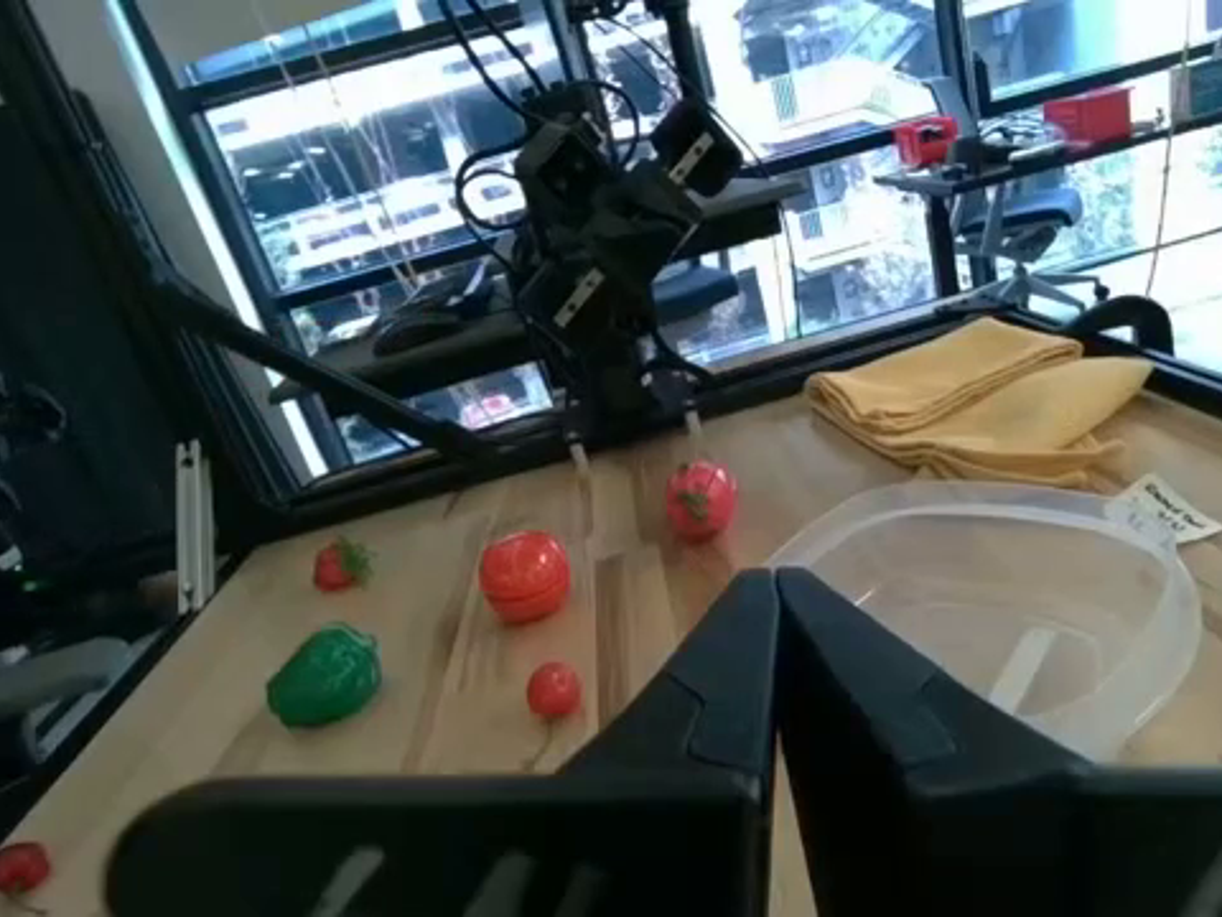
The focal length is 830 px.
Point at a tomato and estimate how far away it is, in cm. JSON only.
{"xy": [701, 487], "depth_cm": 52.7}
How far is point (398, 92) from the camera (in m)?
3.280
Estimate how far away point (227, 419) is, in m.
0.739
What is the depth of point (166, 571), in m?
0.772
